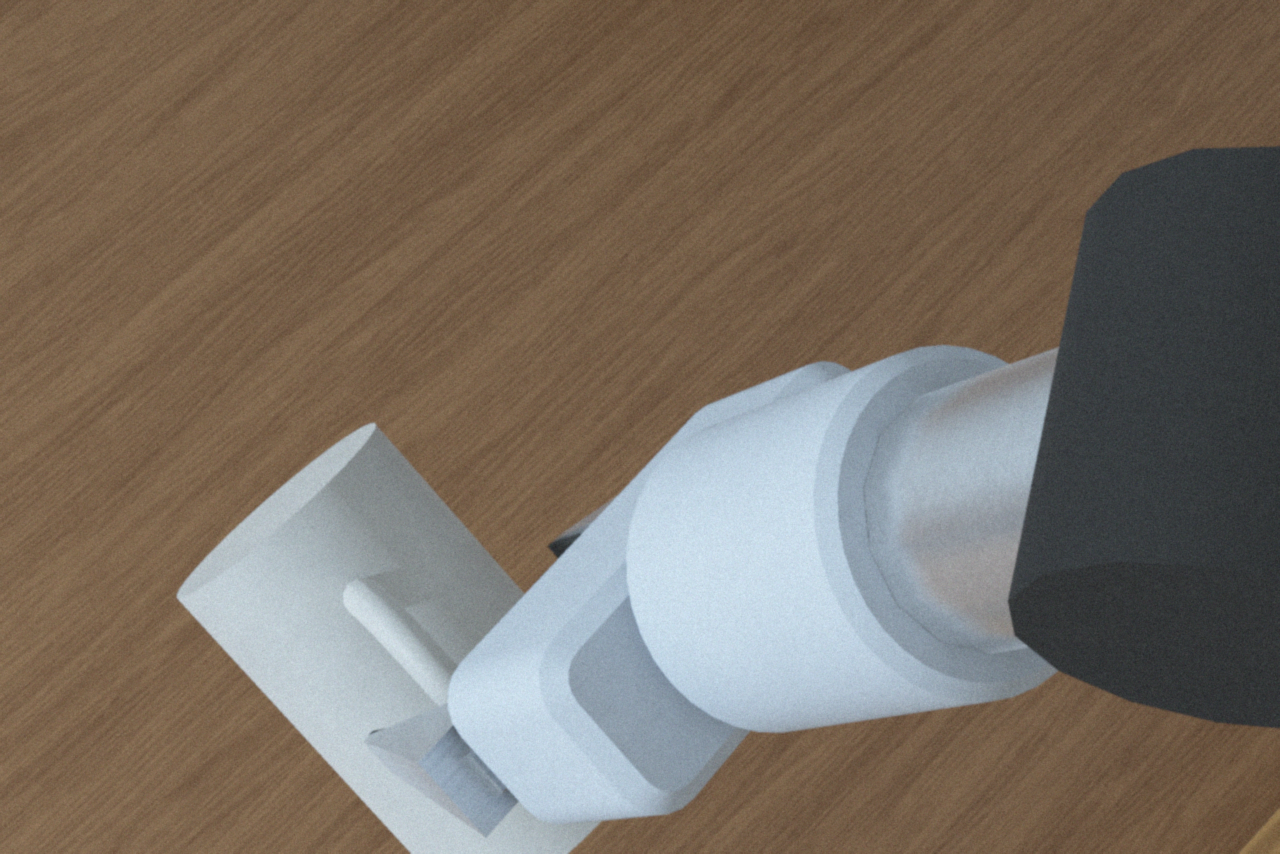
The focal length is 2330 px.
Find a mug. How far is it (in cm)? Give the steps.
Pixel: (354, 603)
Opposite edges: (325, 758), (517, 587)
Apparent span = sqrt((517 - 325)^2 + (758 - 587)^2) = 257 px
Actual span ≈ 6.7 cm
Distance from the camera = focal length * actual span / apparent span = 2330 * 6.7 / 257 = 60.7 cm
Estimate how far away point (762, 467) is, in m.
0.422
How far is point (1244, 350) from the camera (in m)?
0.327
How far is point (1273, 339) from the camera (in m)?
0.327
